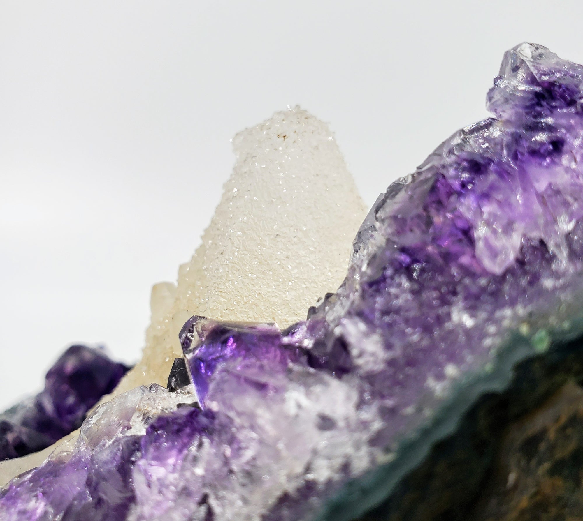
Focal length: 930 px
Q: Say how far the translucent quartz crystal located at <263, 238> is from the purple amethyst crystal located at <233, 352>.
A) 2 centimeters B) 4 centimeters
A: B
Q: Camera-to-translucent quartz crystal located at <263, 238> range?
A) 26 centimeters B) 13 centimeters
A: B
